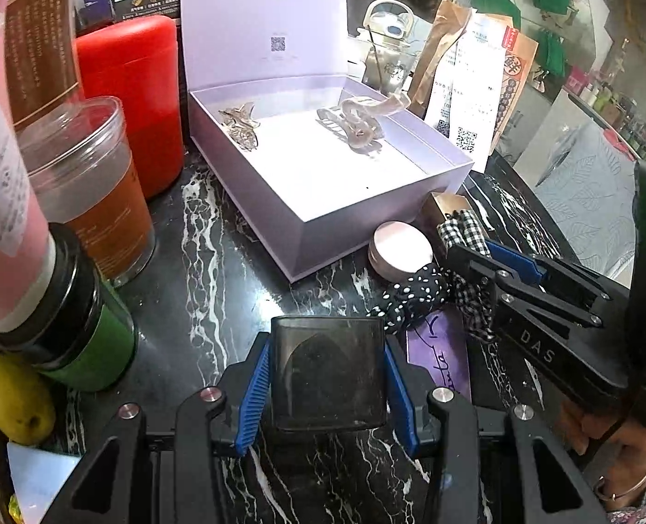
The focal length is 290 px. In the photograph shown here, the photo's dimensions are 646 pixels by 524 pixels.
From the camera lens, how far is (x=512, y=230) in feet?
0.998

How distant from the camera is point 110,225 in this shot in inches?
5.16

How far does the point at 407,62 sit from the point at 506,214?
33.8cm

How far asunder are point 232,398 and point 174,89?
226mm

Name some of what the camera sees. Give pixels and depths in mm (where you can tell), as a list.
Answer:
- open lilac box (338, 231): 186 mm
- yellow fruit (15, 398)
- purple card (441, 351): 170 mm
- dark smoky translucent case (328, 384): 94 mm
- green tin (93, 347): 101 mm
- red canister (135, 92): 138 mm

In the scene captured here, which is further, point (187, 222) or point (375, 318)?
point (187, 222)

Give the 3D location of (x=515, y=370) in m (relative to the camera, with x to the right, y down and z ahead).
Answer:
(0.165, 0.092, 0.189)

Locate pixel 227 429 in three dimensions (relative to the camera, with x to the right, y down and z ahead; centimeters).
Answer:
(-2.6, 4.6, 6.5)

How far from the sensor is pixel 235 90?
26.7 cm

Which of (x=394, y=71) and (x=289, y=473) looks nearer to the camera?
(x=289, y=473)

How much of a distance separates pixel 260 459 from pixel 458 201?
0.257 meters

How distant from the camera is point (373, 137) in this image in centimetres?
30.0

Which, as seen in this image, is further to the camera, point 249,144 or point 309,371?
point 249,144

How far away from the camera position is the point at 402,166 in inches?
12.42

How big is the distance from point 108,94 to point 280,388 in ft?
0.665

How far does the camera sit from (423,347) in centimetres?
17.0

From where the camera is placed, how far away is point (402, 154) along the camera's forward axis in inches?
13.13

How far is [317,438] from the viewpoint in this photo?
0.463ft
